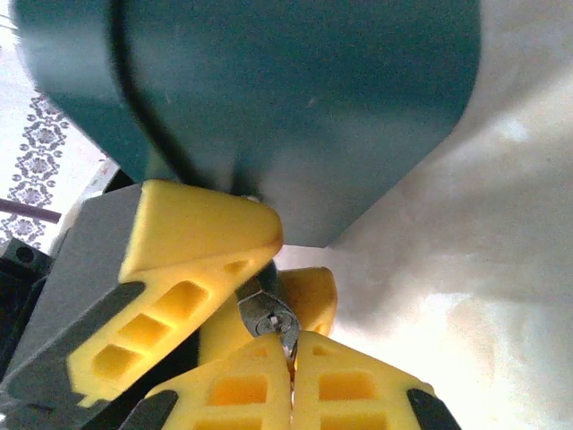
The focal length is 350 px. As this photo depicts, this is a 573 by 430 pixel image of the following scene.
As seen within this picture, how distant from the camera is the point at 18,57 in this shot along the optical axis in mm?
669

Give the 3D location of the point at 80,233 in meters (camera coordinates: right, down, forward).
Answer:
(-0.060, 0.004, 0.101)

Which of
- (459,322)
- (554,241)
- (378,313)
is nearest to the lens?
(554,241)

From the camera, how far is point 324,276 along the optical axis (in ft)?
0.374

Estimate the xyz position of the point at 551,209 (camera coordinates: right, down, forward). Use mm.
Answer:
(70, -3, 92)

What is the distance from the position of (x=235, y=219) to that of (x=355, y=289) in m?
0.102

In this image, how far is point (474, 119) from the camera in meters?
0.122

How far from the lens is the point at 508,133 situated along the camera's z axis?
0.354 feet

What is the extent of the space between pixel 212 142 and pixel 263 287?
0.039 meters

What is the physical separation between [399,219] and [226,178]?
8.3cm

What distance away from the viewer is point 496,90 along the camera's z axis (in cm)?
11.4

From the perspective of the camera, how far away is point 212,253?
0.083 metres

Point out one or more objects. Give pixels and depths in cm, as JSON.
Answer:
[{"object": "padlock", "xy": [266, 315], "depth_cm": 9.7}, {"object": "key", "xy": [286, 342], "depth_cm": 8.4}]

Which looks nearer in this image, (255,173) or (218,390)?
(218,390)

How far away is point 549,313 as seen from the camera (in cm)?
8.9

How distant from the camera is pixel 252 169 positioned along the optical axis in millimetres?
98

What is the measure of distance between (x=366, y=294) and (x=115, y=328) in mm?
115

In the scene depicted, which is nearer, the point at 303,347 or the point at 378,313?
the point at 303,347
